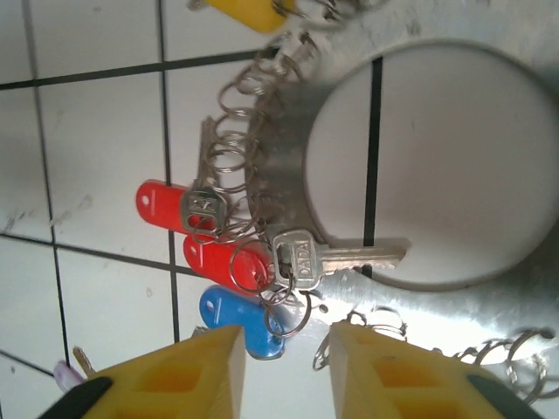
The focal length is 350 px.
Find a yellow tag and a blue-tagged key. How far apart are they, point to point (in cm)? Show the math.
Yellow tag: pixel (257, 15), depth ≈ 13.6 cm
Blue-tagged key: pixel (224, 307), depth ≈ 16.6 cm
Gap across the image ≈ 12.5 cm
Depth gap = 16.6 − 13.6 = 3.0 cm
Distance = √(gap across the image² + depth gap²) = √(12.5² + 3.0²) = 12.9 cm
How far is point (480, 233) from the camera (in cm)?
11.7
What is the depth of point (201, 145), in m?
0.160
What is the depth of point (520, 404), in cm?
5.5
